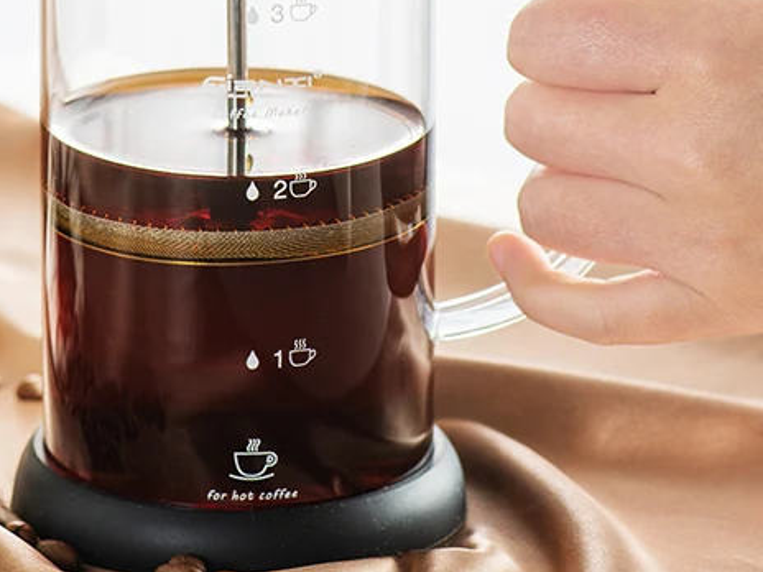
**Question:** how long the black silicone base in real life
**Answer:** 10.5 centimetres

